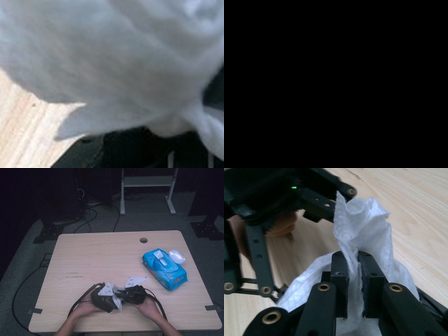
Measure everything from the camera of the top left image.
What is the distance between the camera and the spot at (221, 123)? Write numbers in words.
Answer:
Six centimetres
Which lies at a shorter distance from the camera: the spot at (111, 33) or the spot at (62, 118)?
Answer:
The spot at (111, 33)
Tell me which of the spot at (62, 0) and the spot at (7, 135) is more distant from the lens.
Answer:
The spot at (7, 135)
